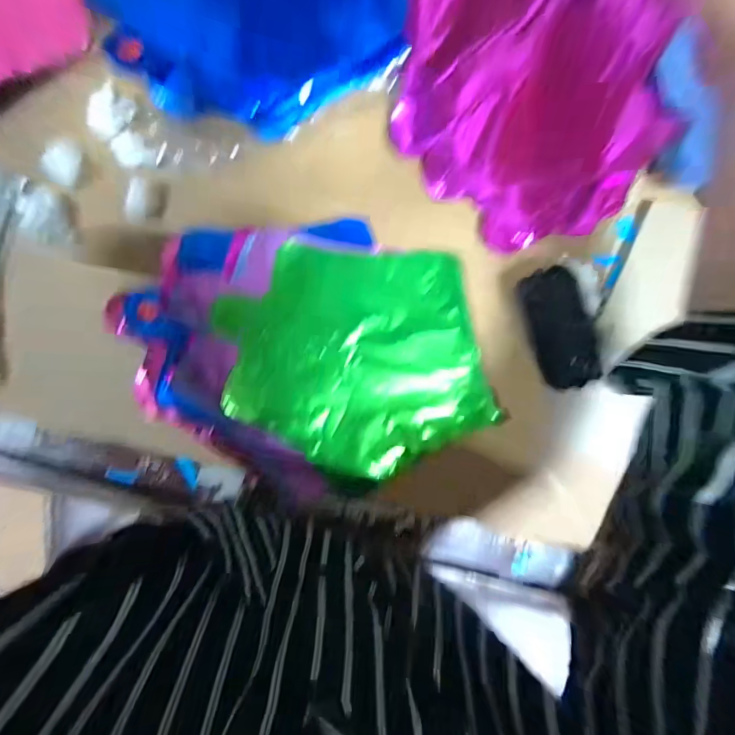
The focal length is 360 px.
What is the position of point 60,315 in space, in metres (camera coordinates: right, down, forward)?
(-0.267, -0.045, 0.316)

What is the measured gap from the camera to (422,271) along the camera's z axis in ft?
1.10

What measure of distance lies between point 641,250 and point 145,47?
0.44 meters

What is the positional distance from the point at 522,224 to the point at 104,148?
1.212ft

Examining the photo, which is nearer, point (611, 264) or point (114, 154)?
point (114, 154)

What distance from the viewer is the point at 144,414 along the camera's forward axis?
0.34 m

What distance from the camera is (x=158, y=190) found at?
31.0 centimetres

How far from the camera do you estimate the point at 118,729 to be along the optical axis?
15.3 centimetres

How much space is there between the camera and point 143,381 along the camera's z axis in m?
0.33

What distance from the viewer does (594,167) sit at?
332mm

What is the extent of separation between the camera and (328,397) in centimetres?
34.6

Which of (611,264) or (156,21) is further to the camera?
(611,264)

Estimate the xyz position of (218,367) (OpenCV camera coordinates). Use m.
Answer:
(-0.137, 0.000, 0.335)

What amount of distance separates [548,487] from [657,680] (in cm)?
18.6

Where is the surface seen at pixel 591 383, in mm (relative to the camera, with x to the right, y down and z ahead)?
(199, 14, 323)

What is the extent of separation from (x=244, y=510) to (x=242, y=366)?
5.53 inches

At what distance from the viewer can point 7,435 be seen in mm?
326

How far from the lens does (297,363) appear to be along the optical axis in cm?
34.1

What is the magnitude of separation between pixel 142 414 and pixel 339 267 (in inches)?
8.85

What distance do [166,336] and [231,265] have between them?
0.280ft
